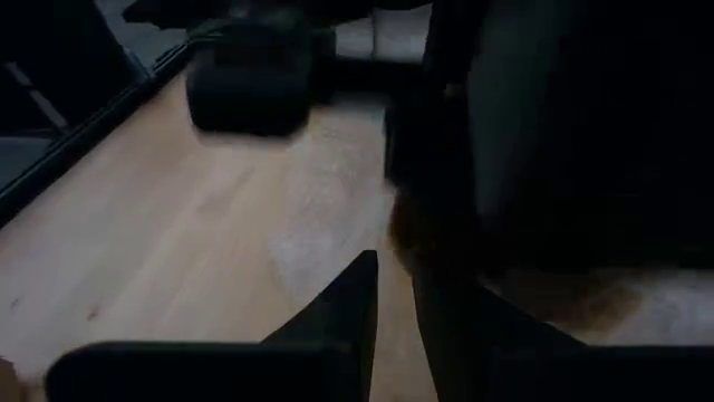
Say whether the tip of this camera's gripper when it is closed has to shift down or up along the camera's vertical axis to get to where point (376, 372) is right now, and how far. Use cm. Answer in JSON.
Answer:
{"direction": "down", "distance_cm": 7.2}

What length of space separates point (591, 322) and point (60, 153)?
497 millimetres

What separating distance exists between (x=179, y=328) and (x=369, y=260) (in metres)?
0.190

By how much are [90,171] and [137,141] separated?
0.056 metres

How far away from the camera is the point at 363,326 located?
6.3cm

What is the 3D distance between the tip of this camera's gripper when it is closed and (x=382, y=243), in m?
0.147

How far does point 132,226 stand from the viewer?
0.306 m

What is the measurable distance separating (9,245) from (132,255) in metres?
0.128

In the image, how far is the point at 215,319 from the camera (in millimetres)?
232

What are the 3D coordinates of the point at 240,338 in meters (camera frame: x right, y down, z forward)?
(-0.073, 0.082, 0.220)

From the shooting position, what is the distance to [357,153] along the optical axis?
1.092 feet

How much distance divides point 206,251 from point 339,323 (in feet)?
0.786

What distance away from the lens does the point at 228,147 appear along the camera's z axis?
1.209ft

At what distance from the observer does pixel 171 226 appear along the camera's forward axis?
0.982 ft

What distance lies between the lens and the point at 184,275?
10.30 inches

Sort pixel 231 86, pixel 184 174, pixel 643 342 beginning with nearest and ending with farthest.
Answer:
pixel 231 86 → pixel 643 342 → pixel 184 174

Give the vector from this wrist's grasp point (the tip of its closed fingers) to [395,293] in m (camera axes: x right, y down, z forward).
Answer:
(0.012, 0.037, 0.118)

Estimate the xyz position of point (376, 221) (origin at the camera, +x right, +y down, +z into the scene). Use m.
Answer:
(0.012, 0.013, 0.272)

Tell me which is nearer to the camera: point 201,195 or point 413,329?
point 413,329

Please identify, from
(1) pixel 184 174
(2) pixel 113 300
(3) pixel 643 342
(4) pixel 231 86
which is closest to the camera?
(4) pixel 231 86

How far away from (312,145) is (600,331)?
0.882ft

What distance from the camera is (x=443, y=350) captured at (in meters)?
0.079

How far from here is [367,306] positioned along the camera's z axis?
71 millimetres

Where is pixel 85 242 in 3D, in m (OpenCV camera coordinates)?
(-0.230, 0.032, 0.299)

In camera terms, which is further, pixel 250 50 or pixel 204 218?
pixel 204 218

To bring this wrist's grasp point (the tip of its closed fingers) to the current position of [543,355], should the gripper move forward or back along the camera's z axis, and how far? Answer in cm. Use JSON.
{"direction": "back", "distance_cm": 6.6}

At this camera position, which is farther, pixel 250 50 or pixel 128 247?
pixel 128 247
